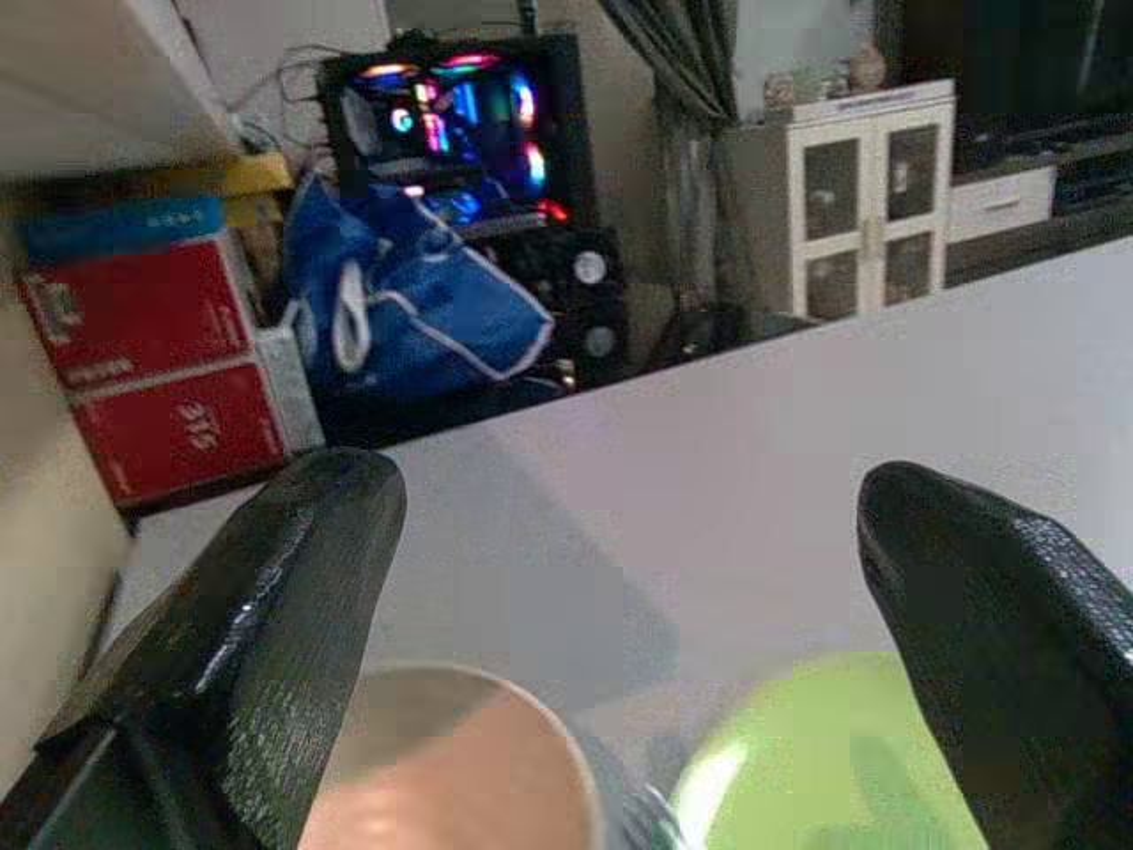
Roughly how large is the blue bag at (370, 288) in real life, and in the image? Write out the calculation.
Physical size ≈ 23.9 cm
Endpoints: (289, 288), (521, 288)
Apparent size = 521 - 289 = 232 px
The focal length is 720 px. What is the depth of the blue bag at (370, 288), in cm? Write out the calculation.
Distance = focal length × physical size / apparent size = 720 × 23.9 / 232 = 74.2 cm
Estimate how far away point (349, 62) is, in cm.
97.5
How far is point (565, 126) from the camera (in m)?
1.073
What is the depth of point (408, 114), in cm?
104.1
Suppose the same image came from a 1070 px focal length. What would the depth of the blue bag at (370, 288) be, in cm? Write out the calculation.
Distance = focal length × physical size / apparent size = 1070 × 23.9 / 232 = 110.2 cm
